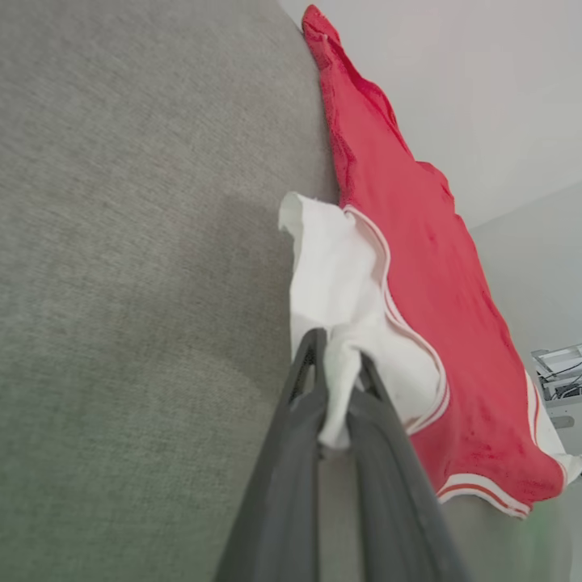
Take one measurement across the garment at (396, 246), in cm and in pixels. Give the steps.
Actual size: about 37.3 cm
Endpoints: (323, 98), (528, 511)
Apparent size = sqrt((528 - 323)^2 + (511 - 98)^2) = 461 px
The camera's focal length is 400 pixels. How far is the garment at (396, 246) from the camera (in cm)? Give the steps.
Depth = focal length * actual size / apparent size = 400 * 37.3 / 461 = 32.4 cm
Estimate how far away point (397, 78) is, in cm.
59.9
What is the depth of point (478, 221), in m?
0.883
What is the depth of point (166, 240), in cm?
15.8
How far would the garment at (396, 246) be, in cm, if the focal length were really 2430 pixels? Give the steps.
Depth = focal length * actual size / apparent size = 2430 * 37.3 / 461 = 196.6 cm
